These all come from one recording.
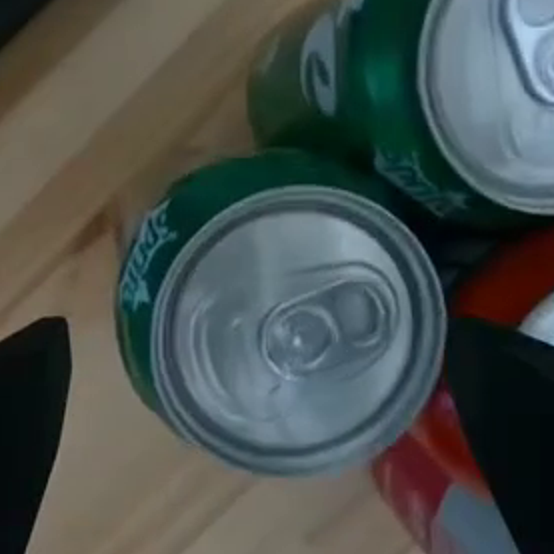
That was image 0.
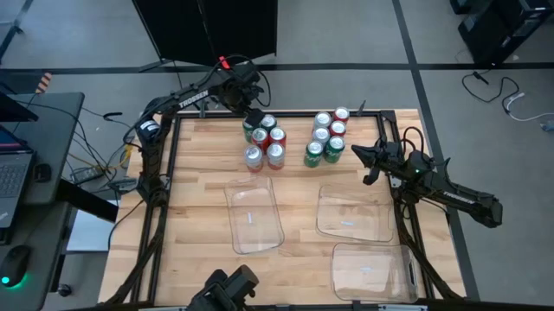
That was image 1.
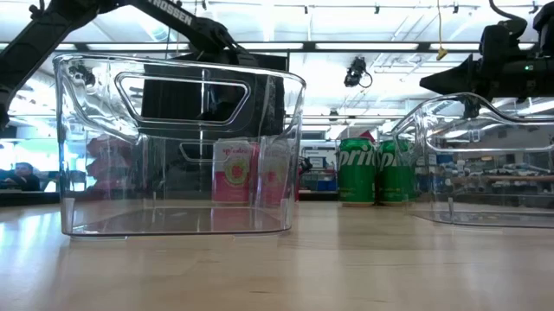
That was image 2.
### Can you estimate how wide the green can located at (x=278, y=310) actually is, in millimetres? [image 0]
approximately 62 mm

